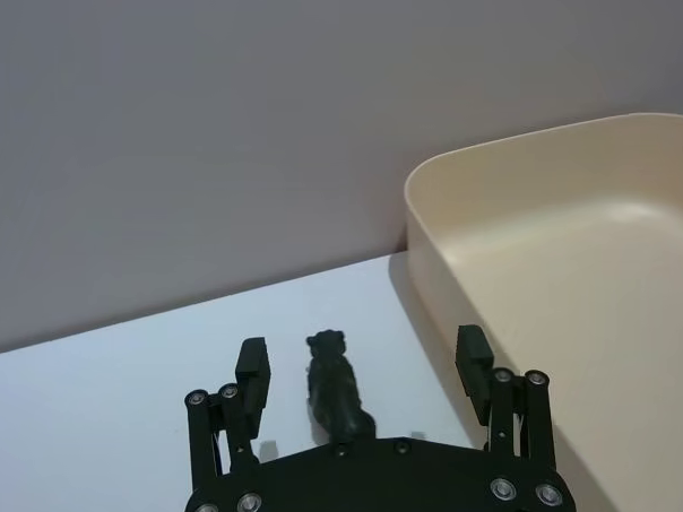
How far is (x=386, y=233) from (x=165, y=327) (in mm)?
163

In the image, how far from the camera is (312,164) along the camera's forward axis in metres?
0.267

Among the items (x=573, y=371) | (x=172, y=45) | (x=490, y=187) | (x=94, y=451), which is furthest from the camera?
(x=490, y=187)

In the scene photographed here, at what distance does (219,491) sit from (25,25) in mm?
192

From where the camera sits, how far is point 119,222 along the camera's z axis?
0.250 meters

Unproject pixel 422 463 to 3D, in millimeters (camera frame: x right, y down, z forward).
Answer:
(21, 54, 114)

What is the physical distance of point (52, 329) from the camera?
0.281 meters

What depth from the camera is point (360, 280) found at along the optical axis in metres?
0.319

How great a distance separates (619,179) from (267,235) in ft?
0.874

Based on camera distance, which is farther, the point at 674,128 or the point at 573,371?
the point at 674,128

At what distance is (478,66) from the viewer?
0.260m

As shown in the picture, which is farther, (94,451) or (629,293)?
(629,293)

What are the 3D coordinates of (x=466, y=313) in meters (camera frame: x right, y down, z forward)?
(0.062, 0.029, 0.222)

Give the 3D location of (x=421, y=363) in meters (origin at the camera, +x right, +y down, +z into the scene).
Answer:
(0.049, 0.066, 0.273)

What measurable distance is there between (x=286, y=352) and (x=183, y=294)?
0.274 ft

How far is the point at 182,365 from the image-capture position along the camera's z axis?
0.269 m

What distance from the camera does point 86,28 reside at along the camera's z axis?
0.185 meters

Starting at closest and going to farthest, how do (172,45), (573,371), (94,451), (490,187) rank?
1. (172,45)
2. (94,451)
3. (573,371)
4. (490,187)

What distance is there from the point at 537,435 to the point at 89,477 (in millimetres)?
215

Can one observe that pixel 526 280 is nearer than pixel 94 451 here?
No

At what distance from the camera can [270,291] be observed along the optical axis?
31.2cm

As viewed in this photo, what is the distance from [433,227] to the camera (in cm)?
31.1

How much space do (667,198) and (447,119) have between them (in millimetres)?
210
